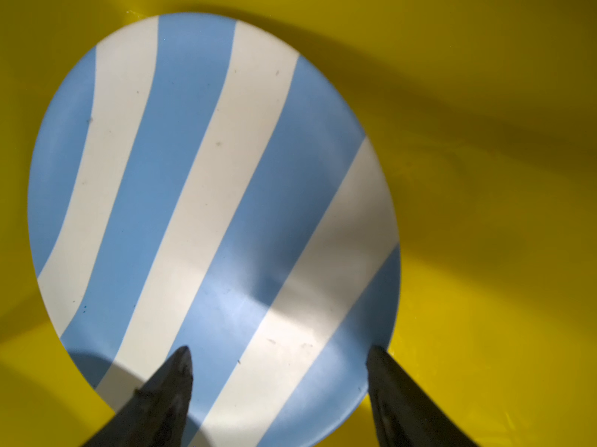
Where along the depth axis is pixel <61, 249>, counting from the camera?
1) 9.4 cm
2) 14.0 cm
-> 2)
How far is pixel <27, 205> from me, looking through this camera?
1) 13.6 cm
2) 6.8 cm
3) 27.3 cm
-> 1)
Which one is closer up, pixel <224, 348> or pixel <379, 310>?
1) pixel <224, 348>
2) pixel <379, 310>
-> 2)
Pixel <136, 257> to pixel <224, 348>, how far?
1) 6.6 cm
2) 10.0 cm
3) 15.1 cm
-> 1)
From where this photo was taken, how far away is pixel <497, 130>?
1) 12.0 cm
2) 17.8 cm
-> 1)
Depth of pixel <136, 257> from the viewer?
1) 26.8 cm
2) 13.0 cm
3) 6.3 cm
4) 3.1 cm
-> 2)
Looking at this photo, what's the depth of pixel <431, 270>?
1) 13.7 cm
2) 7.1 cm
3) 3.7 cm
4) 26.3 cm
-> 1)
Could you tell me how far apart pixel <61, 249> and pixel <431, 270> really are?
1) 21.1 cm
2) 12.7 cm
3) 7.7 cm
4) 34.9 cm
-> 1)
